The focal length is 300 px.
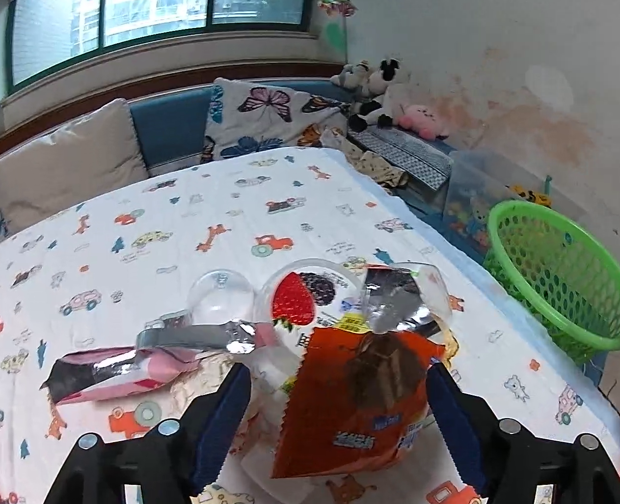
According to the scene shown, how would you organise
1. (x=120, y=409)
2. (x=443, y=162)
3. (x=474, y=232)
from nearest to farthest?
1. (x=120, y=409)
2. (x=474, y=232)
3. (x=443, y=162)

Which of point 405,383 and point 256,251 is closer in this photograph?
point 405,383

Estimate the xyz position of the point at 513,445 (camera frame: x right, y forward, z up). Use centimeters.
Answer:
(5.2, 5.2, -4.8)

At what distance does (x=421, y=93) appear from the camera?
1.170 metres

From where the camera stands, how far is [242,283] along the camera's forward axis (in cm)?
27.5

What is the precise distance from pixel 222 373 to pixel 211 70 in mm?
1488

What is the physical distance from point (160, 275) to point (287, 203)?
7.38 inches

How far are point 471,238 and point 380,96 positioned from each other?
2.471 feet

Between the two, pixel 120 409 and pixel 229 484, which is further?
pixel 120 409

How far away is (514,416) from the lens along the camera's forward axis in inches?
6.77

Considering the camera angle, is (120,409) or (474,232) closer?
(120,409)

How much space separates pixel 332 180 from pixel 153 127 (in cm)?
89.3

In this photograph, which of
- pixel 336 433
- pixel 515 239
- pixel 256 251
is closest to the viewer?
pixel 336 433

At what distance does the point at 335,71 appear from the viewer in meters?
1.497

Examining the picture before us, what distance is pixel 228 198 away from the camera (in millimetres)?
399

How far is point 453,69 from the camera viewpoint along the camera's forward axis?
980 mm

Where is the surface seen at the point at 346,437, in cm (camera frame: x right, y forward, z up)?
(1.4, 11.0, -7.8)

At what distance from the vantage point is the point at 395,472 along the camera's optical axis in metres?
0.148

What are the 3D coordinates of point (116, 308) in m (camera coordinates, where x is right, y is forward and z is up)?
(-0.185, 0.241, -0.047)

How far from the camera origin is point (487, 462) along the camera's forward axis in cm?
5.2

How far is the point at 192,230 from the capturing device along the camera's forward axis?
338 mm

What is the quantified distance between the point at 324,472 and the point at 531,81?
1191 millimetres

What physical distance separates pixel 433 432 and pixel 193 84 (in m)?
1.527
